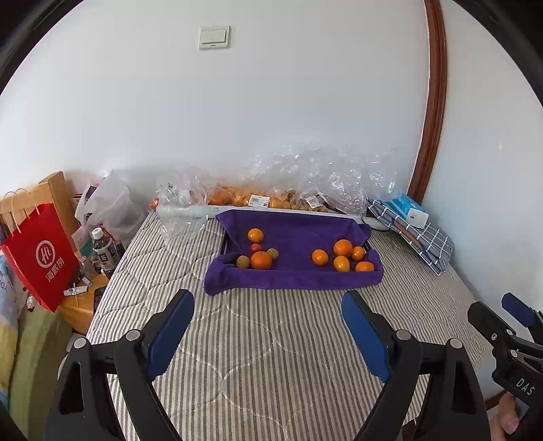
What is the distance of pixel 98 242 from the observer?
397 mm

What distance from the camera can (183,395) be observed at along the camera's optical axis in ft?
0.647

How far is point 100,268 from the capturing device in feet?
1.762

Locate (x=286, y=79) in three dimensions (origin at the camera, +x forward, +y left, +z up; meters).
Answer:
(0.485, -0.055, 0.458)

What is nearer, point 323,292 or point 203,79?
point 323,292

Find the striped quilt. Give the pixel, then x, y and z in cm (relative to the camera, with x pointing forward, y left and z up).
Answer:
[272, 339], at (28.7, -0.6, -15.8)

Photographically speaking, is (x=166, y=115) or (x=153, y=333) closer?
(x=153, y=333)

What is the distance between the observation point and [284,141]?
0.597 meters

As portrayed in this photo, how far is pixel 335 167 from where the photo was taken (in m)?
0.585

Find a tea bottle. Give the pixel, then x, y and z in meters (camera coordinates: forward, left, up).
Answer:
(104, 249), at (0.403, 0.412, -0.037)

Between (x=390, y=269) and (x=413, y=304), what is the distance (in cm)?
11.0

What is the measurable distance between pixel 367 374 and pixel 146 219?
0.622 meters

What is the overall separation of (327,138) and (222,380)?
26.68 inches

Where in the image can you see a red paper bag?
(42, 253)

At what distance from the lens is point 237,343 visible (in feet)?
0.911

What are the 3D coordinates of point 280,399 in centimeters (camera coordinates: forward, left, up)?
(21.1, -1.6, -21.5)

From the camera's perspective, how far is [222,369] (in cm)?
23.9

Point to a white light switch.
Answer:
(214, 36)

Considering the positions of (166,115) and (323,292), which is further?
(166,115)

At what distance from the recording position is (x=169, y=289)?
34.4 centimetres

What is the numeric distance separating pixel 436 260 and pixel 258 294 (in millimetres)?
476
